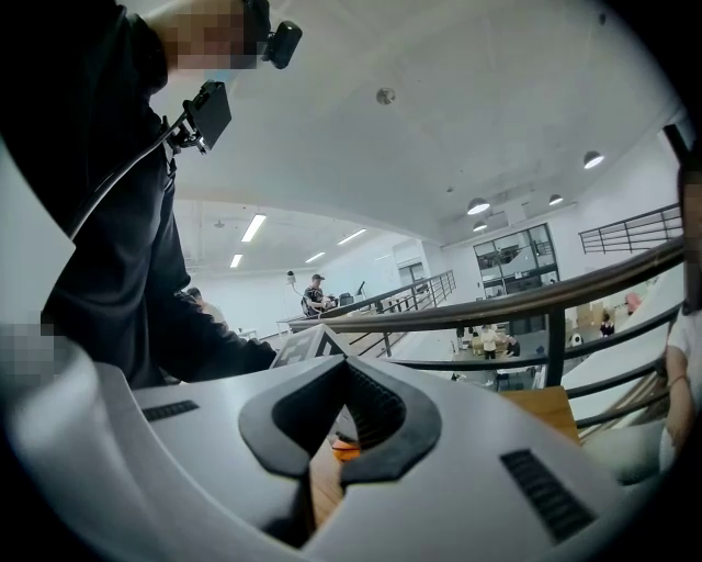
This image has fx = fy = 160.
Is distance camera to the spot at pixel (487, 318) smaller than 0.3 m? True or false? False.
Answer this for the image: the spot at pixel (457, 148) closer to the camera than the spot at pixel (246, 169)? True or false? False.
distance from camera to the spot at pixel (388, 137)? Round it. 2.3 m.
Is the spot at pixel (333, 171) at less than 1 m from the camera? True or false? False.
In this image, which is closer: the spot at pixel (224, 147) or the spot at pixel (422, 179)? The spot at pixel (224, 147).
What's the length of the vector from the spot at pixel (487, 318) to the spot at pixel (246, 169)? Round it. 2.0 m.
